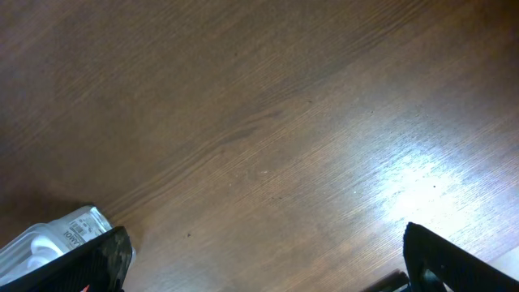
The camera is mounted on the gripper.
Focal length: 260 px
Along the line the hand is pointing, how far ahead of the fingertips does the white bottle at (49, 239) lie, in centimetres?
About 15.5 cm.
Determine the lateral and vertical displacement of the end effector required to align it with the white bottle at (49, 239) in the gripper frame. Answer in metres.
0.241 m to the left, 0.154 m down.
